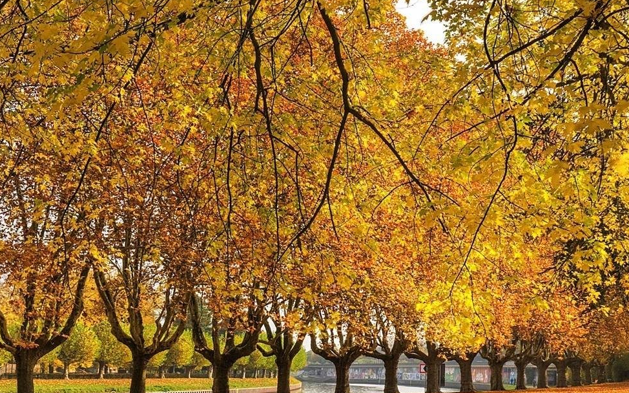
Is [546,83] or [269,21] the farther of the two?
[269,21]

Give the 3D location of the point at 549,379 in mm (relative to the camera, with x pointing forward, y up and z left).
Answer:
(75381, -19296, -24835)

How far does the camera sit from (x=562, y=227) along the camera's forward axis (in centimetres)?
628

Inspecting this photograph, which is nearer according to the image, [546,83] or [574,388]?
[546,83]

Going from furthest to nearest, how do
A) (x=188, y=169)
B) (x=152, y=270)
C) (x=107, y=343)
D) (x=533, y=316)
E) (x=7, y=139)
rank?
(x=107, y=343) > (x=533, y=316) > (x=152, y=270) > (x=188, y=169) > (x=7, y=139)

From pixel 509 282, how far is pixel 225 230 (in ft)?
13.1

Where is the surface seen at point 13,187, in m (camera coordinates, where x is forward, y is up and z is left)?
(15.59, 0.21, 5.91)

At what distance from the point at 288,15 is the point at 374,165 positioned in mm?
1624

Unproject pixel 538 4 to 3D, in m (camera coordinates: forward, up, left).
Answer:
(7.29, 2.00, -2.34)

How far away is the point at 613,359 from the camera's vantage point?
1781 inches

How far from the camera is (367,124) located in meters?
5.96

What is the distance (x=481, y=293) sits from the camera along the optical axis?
648 cm

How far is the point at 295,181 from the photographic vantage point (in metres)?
6.23

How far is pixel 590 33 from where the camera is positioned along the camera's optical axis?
19.0ft

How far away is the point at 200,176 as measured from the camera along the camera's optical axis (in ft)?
25.4

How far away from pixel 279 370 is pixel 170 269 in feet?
40.6

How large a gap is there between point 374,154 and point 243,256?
8.79 feet

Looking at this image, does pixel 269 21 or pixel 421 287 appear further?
pixel 421 287

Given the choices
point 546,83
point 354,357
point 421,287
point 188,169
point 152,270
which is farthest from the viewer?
point 354,357

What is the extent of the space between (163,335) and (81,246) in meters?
9.57

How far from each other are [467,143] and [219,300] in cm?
1100

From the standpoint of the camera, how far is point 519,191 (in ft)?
18.3

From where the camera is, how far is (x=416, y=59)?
787 cm
